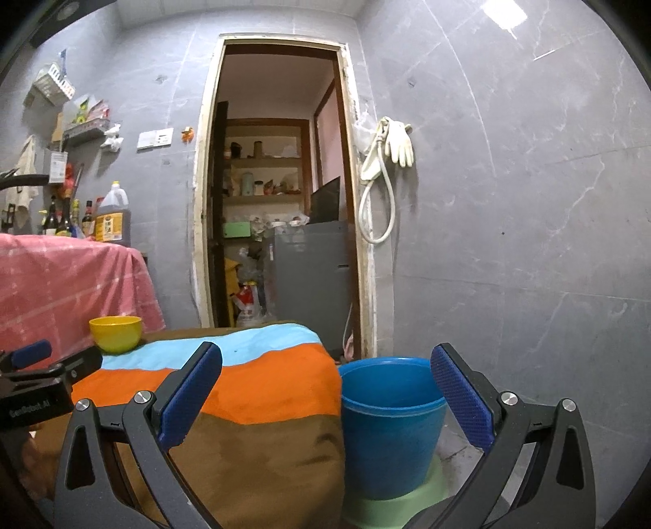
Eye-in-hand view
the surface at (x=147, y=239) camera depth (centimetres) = 81.8
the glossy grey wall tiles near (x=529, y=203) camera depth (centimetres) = 44.4
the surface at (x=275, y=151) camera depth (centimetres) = 223.7
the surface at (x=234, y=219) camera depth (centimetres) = 214.8
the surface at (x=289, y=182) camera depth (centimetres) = 230.3
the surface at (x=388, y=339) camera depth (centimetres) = 113.9
